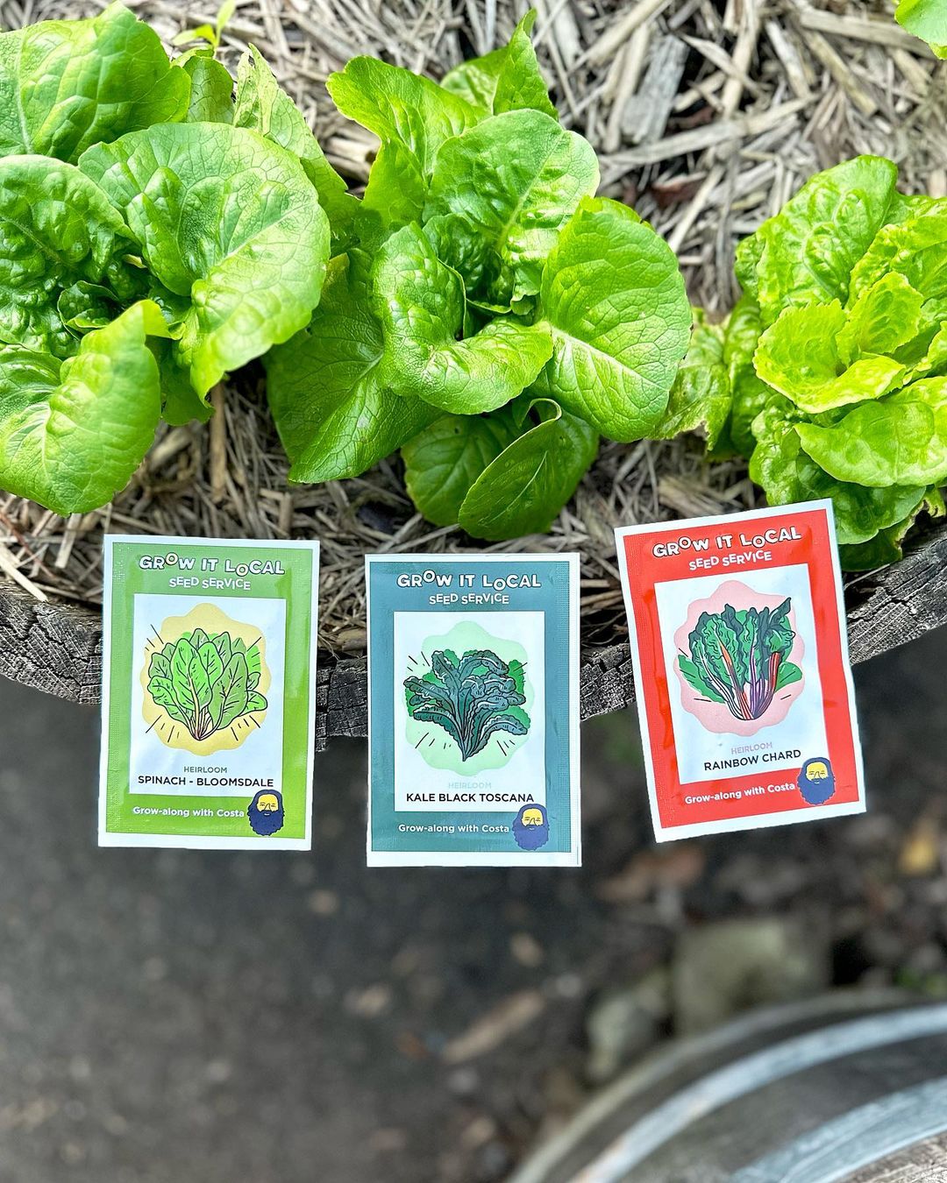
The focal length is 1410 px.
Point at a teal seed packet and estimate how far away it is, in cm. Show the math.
Position in the image: (473, 711)
Endpoints: (473, 555), (475, 865)
Size in the image = √((475 − 473)² + (865 − 555)²) = 310 px
Real size ≈ 11.8 cm
Distance = focal length × real size ÷ size in the image = 1410 × 11.8 ÷ 310 = 53.7 cm
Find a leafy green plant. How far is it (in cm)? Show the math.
Position in the image: (480, 304)
Endpoints: (476, 534), (526, 17)
Size in the image = √((526 − 476)² + (534 − 17)²) = 519 px
Real size ≈ 19.2 cm
Distance = focal length × real size ÷ size in the image = 1410 × 19.2 ÷ 519 = 52.2 cm
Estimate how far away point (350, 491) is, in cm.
57.8
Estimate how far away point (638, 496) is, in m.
0.58
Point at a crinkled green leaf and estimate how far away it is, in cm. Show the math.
Position in the image: (220, 234)
Endpoints: (159, 128), (281, 341)
Size in the image = √((281 − 159)² + (341 − 128)²) = 245 px
Real size ≈ 8.6 cm
Distance = focal length × real size ÷ size in the image = 1410 × 8.6 ÷ 245 = 49.5 cm
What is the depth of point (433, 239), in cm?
52.0
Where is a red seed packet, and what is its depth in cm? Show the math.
Position in the image: (741, 669)
Endpoints: (727, 517), (758, 825)
Size in the image = √((758 − 727)² + (825 − 517)²) = 310 px
Real size ≈ 11.8 cm
Distance = focal length × real size ÷ size in the image = 1410 × 11.8 ÷ 310 = 53.7 cm
